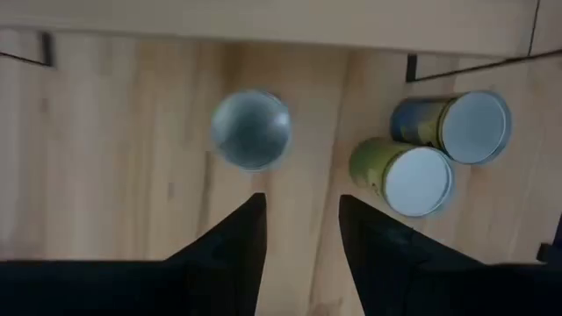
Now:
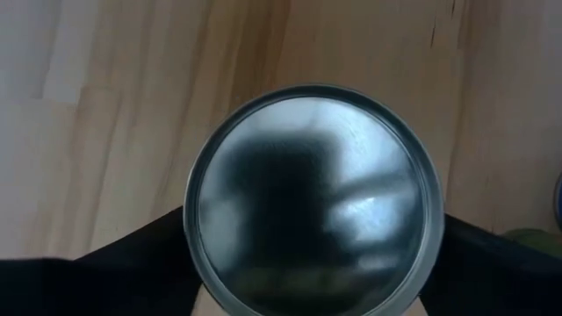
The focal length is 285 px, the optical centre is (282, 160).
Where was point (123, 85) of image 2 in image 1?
[156, 67]
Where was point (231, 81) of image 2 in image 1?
[219, 63]
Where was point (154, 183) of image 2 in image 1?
[182, 122]
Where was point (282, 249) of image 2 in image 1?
[251, 142]
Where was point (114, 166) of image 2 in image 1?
[158, 114]
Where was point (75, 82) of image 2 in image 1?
[127, 66]
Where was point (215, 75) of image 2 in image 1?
[210, 60]
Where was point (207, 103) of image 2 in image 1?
[207, 76]
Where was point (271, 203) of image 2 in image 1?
[247, 127]
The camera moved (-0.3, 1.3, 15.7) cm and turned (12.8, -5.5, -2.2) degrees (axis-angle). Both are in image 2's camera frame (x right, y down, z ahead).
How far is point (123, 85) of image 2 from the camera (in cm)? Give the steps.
Match in image 1: (156, 67)
Lens distortion: small
Corrected for the turn = (156, 67) rotated by (-12.8, 5.5, 2.2) degrees = (195, 132)
Shift in x = 195 − 123 = 72 px
Pixels from centre = 195 − 282 = -87 px
Depth = (focal length × move right − pixels from centre × move ahead) / shift = (285 × (-0.3) − (-87) × 15.7) / 72 = (-85.5 − (-1365.9)) / 72 = 1280.4 / 72 = 17.8 cm
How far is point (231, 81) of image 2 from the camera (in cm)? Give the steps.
Match in image 1: (219, 63)
Lens distortion: small
Corrected for the turn = (219, 63) rotated by (-12.8, 5.5, 2.2) degrees = (252, 129)
Shift in y = 129 − 81 = 48 px
Pixels from centre = 129 − 160 = -31 px
Depth = (focal length × move down − pixels from centre × move ahead) / shift = (285 × 1.3 − (-31) × 15.7) / 48 = (370.5 − (-486.7)) / 48 = 857.2 / 48 = 17.9 cm
